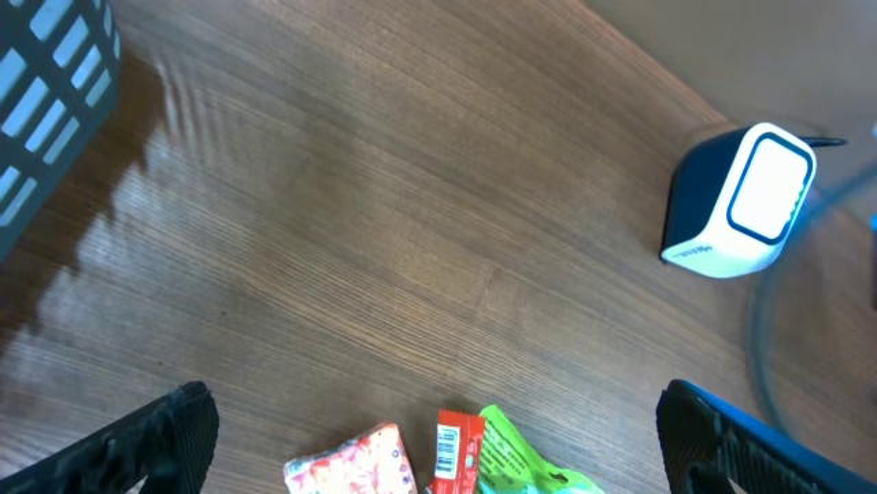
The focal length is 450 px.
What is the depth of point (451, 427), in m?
0.308
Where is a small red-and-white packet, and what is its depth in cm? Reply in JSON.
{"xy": [461, 426], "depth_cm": 30.9}
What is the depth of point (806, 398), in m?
0.468
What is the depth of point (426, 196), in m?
0.348
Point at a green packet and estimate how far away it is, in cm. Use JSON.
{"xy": [515, 472], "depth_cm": 32.1}
